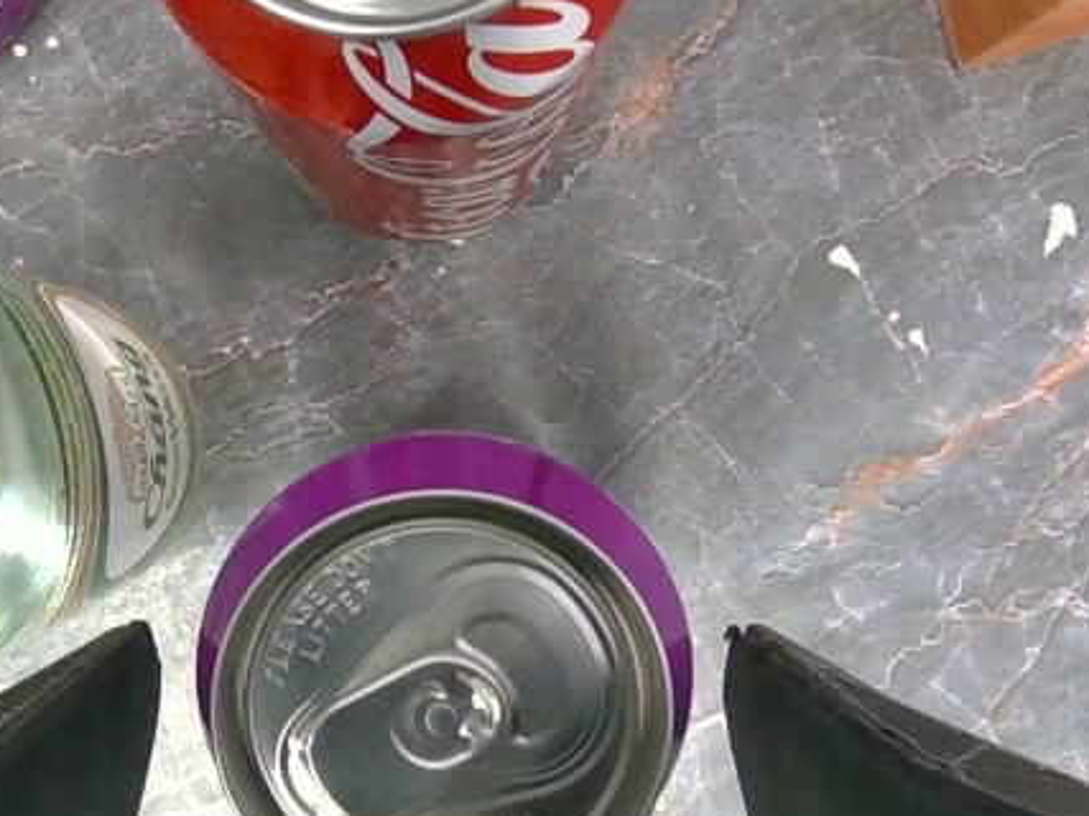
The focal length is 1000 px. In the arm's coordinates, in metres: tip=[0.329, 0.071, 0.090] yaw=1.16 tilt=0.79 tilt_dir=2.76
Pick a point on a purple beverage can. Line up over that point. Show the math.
Purple beverage can: at (447, 671)
Where the gripper would land: (439, 661)
Error right in the picture ≈ 0.003 m
Error up in the picture ≈ 0.007 m
Picture right, in the arm's axes = (cos(yaw), sin(yaw)) = (cos(1.16), sin(1.16)) = (0.399, 0.917)
Picture up, in the arm's axes = (-sin(yaw), cos(yaw)) = (-0.917, 0.399)
Move = error right × picture right + error up × picture up = 0.003 × (0.399, 0.917) + 0.007 × (-0.917, 0.399) = (-0.005, 0.006) m
Target = tip + move = (0.329, 0.071) + (-0.005, 0.006) = (0.324, 0.077) m
Distance to move = √((-0.005)² + 0.006²) = 0.008 m
Lined up before the move (within 0.02 m)? 0.008 < 0.02, so yes
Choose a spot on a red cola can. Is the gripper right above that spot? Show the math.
Red cola can: at (414, 67)
Where the gripper would land: (439, 661)
Error right in the picture ≈ -0.002 m
Error up in the picture ≈ 0.074 m
Picture right, in the arm's axes = (cos(yaw), sin(yaw)) = (cos(1.16), sin(1.16)) = (0.399, 0.917)
Picture up, in the arm's axes = (-sin(yaw), cos(yaw)) = (-0.917, 0.399)
Move = error right × picture right + error up × picture up = -0.002 × (0.399, 0.917) + 0.074 × (-0.917, 0.399) = (-0.069, 0.028) m
Target = tip + move = (0.329, 0.071) + (-0.069, 0.028) = (0.260, 0.099) m
Distance to move = √((-0.069)² + 0.028²) = 0.074 m
Lined up (within 0.02 m)? 0.074 ≥ 0.02, so no
